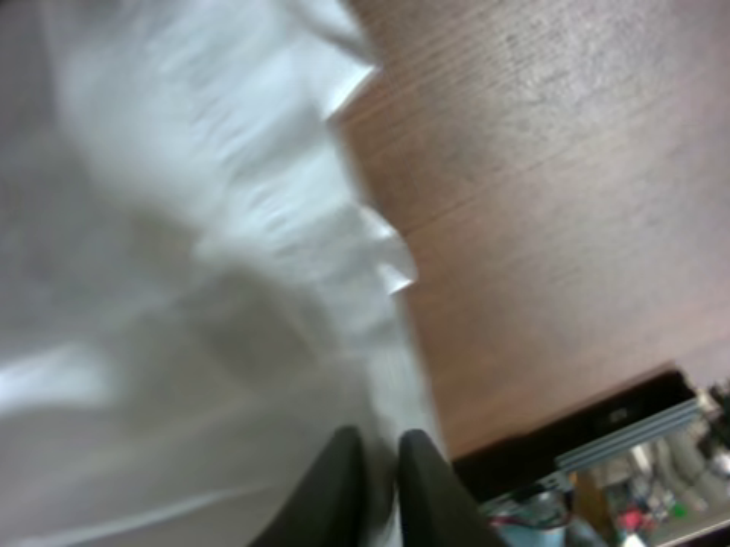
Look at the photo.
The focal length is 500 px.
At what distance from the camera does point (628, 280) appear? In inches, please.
Estimated at 8.7in.
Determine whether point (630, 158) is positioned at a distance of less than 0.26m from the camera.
yes
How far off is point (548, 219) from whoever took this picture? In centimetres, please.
Depth: 17.7cm.
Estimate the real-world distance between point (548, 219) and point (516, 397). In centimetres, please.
My estimate is 14.6cm.
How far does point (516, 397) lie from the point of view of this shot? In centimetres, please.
Estimated at 28.8cm.
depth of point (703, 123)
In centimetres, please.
Maybe 16.0cm.
